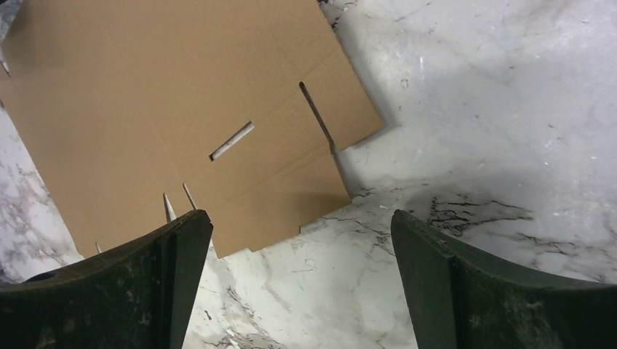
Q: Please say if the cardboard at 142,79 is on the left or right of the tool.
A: Left, I think.
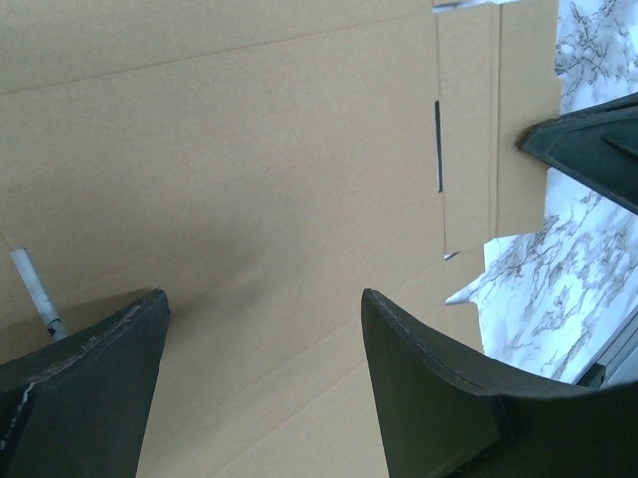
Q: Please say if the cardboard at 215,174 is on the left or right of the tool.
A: Left, I think.
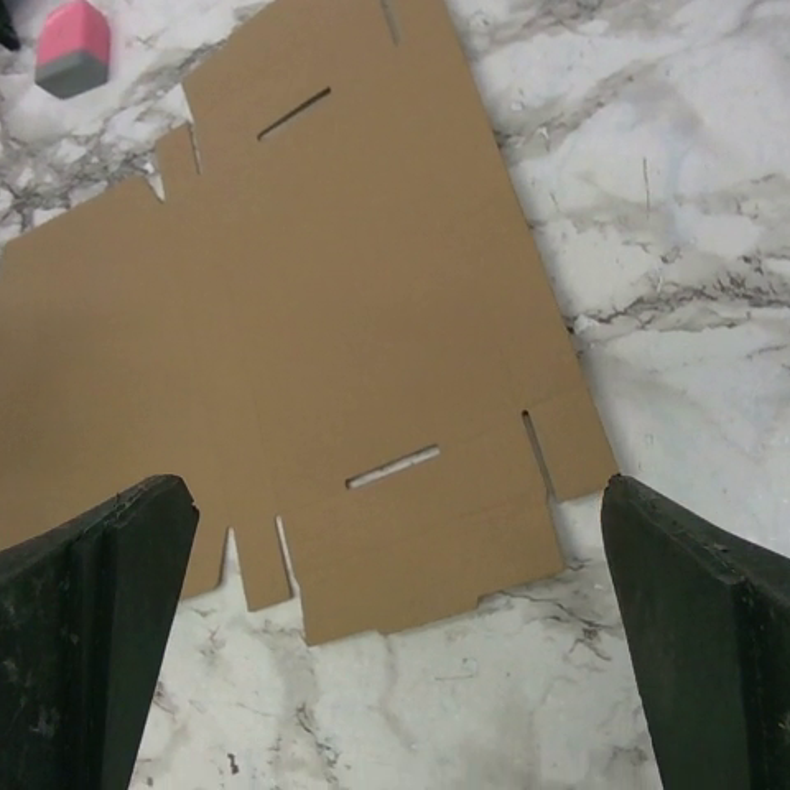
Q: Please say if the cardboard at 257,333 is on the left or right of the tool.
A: Left, I think.
